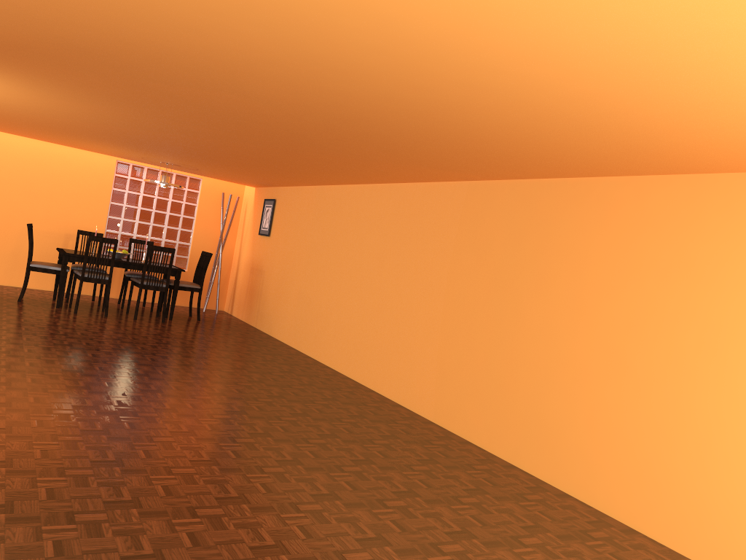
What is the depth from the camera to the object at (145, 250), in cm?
726.6
